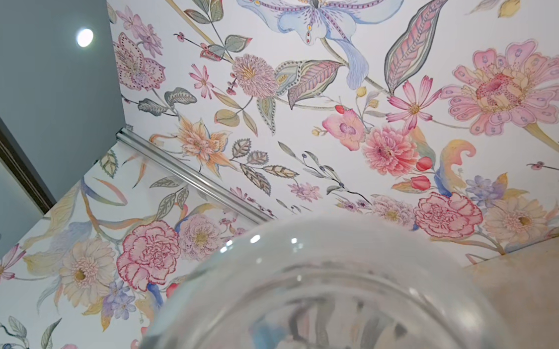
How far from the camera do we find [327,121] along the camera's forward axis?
0.636 m

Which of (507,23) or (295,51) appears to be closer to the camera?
(507,23)

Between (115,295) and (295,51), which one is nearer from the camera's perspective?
(295,51)

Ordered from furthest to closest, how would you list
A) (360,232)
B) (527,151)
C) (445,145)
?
(445,145), (527,151), (360,232)

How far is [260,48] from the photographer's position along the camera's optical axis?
1.924 feet

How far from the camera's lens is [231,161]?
913mm

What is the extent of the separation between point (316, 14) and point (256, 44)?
13.7 centimetres

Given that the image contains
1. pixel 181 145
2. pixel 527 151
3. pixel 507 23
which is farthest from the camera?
pixel 181 145

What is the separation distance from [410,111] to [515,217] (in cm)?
28.2

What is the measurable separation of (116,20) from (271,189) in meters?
0.493

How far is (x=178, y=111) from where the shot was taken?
863 mm

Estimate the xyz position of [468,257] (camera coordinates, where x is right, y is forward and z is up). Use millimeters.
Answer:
(433, 710, -176)

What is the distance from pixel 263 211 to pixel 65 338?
1.749 feet

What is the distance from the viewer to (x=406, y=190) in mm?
658

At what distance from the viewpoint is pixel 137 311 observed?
34.94 inches

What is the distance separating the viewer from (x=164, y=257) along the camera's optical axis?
956 millimetres

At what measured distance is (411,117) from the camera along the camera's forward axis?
20.69 inches

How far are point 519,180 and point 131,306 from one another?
2.935 ft

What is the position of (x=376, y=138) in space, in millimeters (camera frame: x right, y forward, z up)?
(183, 598, 64)

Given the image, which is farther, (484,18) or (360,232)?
(484,18)

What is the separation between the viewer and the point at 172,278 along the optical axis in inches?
36.95

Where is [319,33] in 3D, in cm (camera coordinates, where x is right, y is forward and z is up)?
(6.5, 50.7, 20.4)

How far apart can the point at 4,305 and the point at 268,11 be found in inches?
32.51
